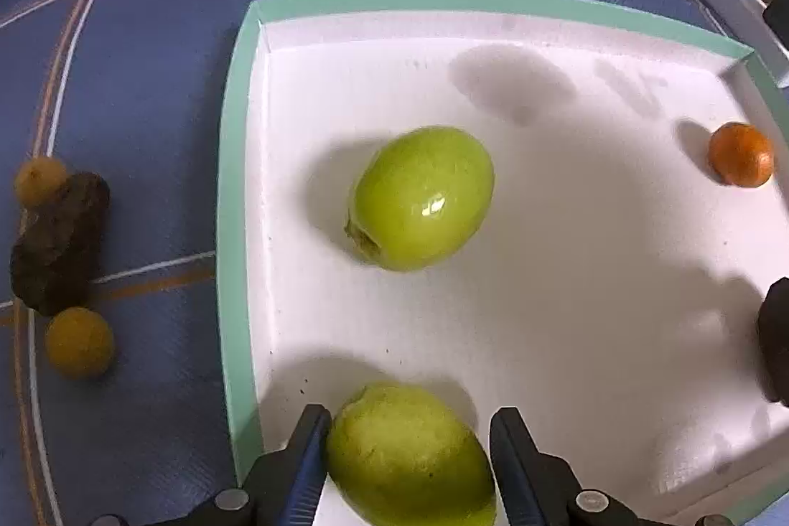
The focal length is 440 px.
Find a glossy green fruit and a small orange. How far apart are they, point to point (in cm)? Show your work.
Glossy green fruit: at (418, 197), depth ≈ 11.6 cm
Small orange: at (740, 154), depth ≈ 15.4 cm
Gap across the image ≈ 15.9 cm
Depth gap = 15.4 − 11.6 = 3.8 cm
Distance = √(gap across the image² + depth gap²) = √(15.9² + 3.8²) = 16.3 cm
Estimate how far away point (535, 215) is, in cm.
15.6
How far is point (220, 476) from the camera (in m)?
0.124
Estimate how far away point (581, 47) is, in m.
0.185
